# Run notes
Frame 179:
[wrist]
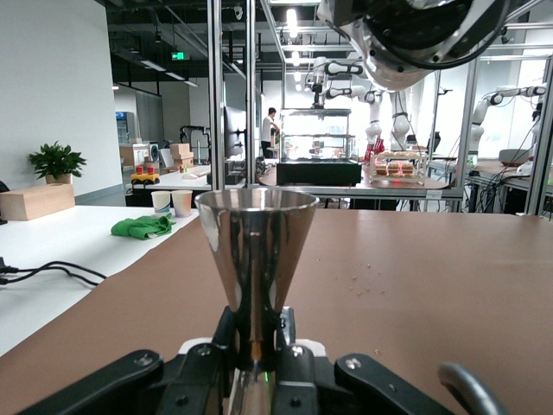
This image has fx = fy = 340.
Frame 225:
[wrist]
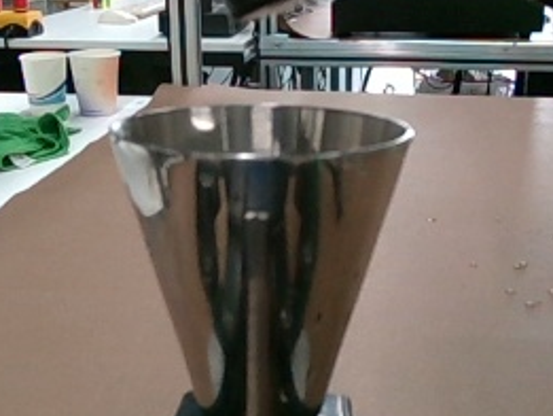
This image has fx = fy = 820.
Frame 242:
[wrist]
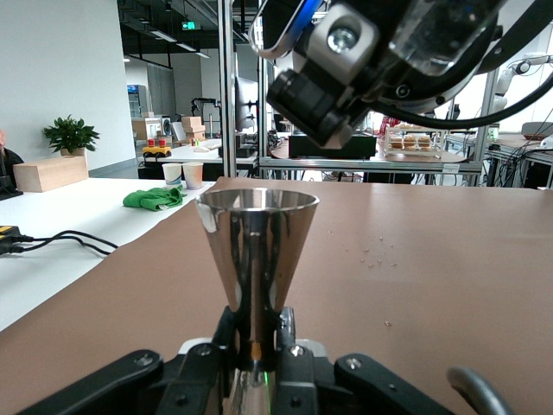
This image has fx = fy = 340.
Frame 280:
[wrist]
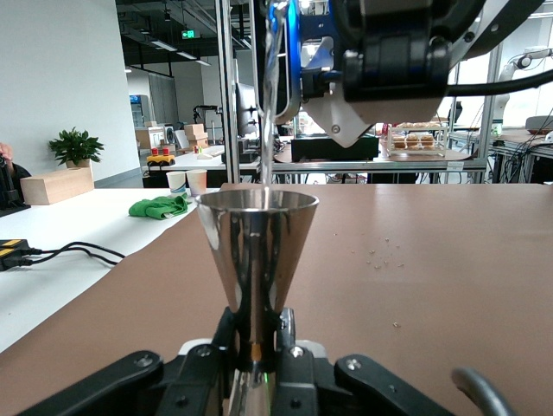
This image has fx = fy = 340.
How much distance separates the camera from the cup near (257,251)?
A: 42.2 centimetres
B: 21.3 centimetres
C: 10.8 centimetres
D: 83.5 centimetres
C

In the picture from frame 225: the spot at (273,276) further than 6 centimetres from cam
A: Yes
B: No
A

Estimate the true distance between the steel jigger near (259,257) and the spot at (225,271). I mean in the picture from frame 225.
0.5 centimetres

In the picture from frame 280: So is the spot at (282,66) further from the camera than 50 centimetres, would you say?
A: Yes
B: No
B

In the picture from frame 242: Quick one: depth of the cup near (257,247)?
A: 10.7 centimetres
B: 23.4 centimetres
A

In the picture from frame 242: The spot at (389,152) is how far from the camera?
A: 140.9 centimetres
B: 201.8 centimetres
B

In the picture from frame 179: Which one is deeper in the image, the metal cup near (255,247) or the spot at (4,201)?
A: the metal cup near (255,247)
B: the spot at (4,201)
B

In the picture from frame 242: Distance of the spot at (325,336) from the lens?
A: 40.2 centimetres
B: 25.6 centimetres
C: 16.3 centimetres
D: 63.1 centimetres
A

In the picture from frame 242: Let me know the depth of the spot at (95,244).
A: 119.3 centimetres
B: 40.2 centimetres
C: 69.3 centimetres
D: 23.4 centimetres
C

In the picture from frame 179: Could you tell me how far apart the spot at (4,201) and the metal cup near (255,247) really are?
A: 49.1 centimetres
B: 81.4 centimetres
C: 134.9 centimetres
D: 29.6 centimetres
C

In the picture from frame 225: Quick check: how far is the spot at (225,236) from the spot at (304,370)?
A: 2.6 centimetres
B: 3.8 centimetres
A

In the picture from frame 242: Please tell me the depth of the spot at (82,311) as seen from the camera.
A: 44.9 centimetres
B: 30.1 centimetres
A

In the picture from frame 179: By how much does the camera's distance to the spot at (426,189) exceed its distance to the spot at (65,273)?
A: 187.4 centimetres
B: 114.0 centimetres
B

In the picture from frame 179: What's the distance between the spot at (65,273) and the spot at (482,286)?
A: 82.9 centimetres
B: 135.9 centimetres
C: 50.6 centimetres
A

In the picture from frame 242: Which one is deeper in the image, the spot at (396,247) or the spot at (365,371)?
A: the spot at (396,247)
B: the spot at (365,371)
A

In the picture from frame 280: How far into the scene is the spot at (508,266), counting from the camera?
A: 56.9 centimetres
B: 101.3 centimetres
A

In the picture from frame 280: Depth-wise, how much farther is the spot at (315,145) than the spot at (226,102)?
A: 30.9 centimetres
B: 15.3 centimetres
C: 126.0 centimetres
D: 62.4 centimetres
D

